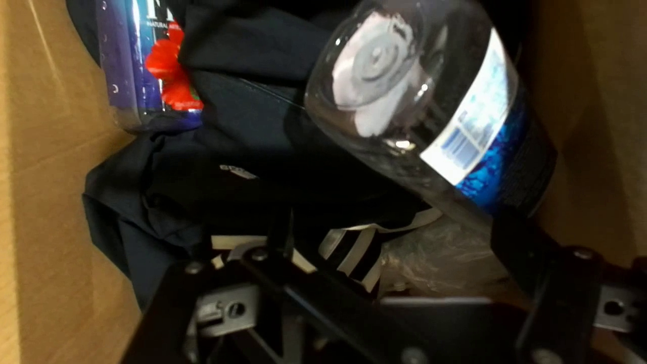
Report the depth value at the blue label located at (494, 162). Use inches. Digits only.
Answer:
5.6
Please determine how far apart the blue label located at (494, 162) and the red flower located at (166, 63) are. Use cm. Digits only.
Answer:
22.8
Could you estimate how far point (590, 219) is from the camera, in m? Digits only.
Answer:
0.159
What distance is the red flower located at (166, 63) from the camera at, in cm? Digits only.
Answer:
26.3
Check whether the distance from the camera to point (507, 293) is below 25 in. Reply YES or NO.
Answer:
YES
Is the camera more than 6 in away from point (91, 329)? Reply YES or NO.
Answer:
YES
